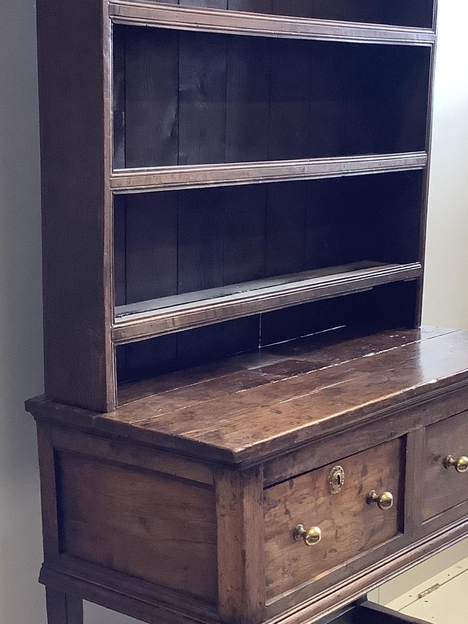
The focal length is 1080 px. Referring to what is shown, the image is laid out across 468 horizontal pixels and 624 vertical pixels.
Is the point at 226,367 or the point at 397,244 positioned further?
the point at 397,244

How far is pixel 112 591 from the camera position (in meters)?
1.85

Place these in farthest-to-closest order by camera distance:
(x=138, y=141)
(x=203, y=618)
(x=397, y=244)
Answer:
1. (x=397, y=244)
2. (x=138, y=141)
3. (x=203, y=618)

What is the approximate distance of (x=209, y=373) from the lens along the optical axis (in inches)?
82.1

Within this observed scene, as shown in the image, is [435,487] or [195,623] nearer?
[195,623]

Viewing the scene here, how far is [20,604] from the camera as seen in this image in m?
2.08

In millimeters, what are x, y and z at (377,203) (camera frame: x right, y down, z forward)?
(333, -251, 2566)

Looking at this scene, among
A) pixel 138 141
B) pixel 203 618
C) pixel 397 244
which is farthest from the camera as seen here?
pixel 397 244

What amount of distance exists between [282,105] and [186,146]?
31 centimetres

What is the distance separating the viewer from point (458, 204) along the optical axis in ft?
10.8

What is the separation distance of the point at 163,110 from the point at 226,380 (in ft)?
1.73

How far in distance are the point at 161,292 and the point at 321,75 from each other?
2.14 ft

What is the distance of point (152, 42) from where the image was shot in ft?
6.69

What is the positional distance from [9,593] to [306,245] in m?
1.00

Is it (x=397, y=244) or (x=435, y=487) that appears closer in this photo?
(x=435, y=487)

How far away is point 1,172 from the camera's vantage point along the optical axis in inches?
76.7

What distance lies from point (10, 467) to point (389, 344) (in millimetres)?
857

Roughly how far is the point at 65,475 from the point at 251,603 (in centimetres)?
43

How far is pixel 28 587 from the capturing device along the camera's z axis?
82.4 inches

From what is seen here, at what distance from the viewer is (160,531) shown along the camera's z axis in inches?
69.7

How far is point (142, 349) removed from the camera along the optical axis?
6.88ft

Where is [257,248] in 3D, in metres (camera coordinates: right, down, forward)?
(0.05, -0.13, 2.34)

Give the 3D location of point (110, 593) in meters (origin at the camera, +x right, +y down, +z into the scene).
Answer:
(-0.21, 0.49, 1.85)
